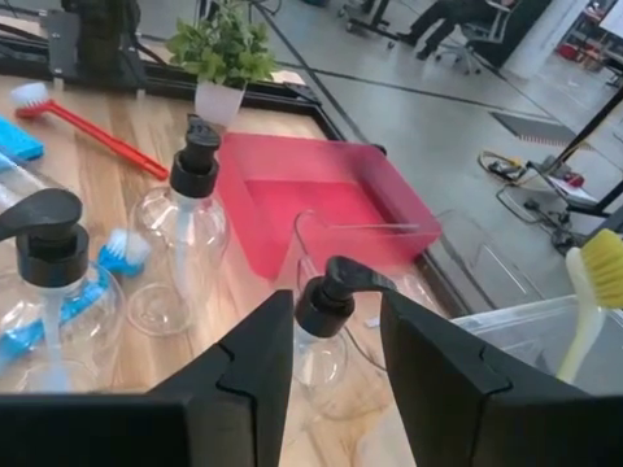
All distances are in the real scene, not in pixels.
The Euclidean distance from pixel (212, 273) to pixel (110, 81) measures 15.6 in.
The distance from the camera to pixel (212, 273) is 13.1 in.
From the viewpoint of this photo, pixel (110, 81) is 22.6 in away.
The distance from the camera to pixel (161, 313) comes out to 14.1 in.
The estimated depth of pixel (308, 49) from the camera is 145.4 in.
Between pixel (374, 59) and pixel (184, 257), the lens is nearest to pixel (184, 257).
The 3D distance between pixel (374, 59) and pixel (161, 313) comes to 170.1 in.
